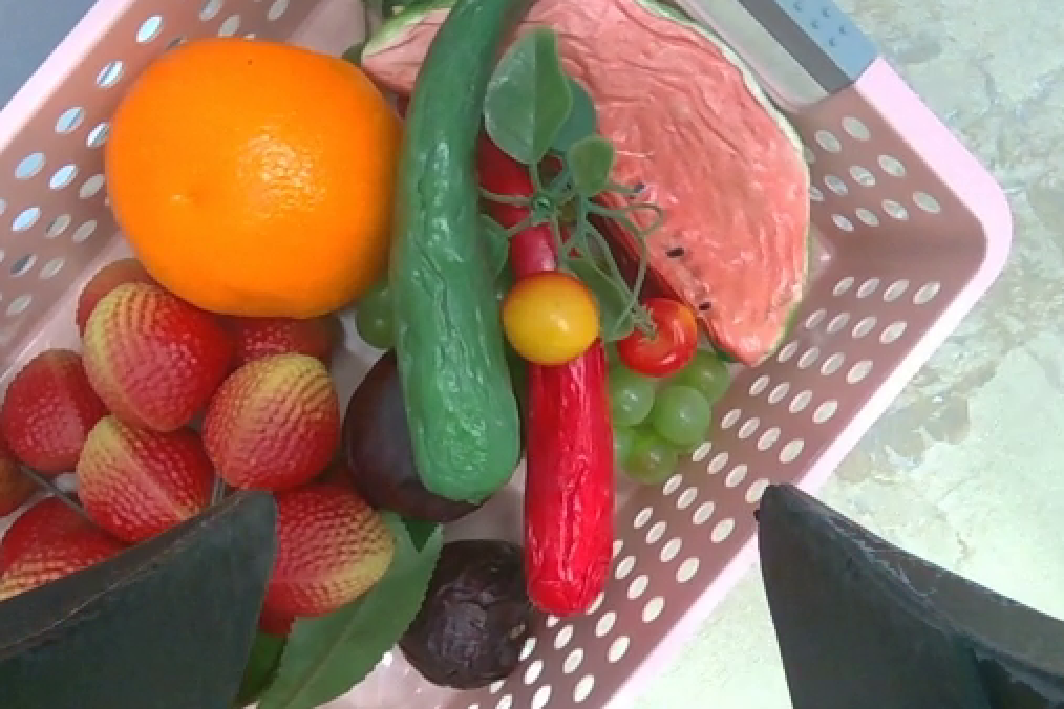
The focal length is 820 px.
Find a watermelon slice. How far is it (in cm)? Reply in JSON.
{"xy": [687, 152], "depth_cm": 23.6}
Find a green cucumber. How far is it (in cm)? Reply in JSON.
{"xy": [450, 256], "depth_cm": 19.4}
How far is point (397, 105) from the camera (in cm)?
23.4
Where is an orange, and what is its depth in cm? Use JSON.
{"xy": [252, 173], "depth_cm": 18.6}
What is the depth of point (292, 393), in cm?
21.5
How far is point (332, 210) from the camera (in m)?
0.19
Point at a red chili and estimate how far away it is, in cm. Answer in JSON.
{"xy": [567, 466], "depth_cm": 22.4}
